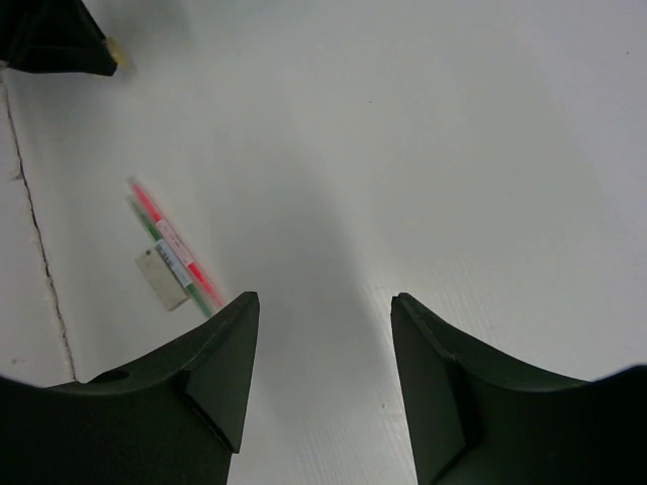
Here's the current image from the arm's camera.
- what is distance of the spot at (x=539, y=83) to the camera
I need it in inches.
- 14.1 inches
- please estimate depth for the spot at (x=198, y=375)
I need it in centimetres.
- 8.3 centimetres
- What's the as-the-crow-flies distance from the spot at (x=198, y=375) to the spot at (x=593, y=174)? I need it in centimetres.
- 37.4 centimetres
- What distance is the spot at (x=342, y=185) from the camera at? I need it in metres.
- 0.349 metres
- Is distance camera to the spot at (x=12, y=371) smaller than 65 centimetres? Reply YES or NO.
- YES
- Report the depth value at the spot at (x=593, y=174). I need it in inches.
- 13.4 inches
